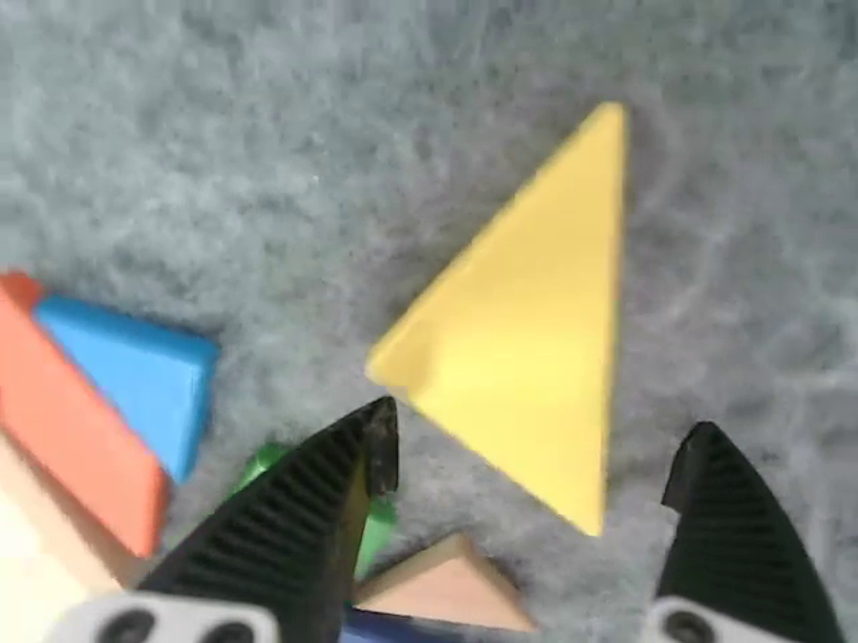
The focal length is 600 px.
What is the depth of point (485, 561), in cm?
15.4
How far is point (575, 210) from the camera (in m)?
0.108
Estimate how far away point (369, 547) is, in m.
0.144
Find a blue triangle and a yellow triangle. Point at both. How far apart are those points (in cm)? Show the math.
Blue triangle: at (150, 369), depth ≈ 12.3 cm
Yellow triangle: at (499, 354), depth ≈ 12.0 cm
Offset in the image plane ≈ 7.1 cm
Depth offset = 12.3 − 12.0 = 0.3 cm
Total distance = √(offset in the image plane² + depth offset²) = √(7.1² + 0.3²) = 7.1 cm
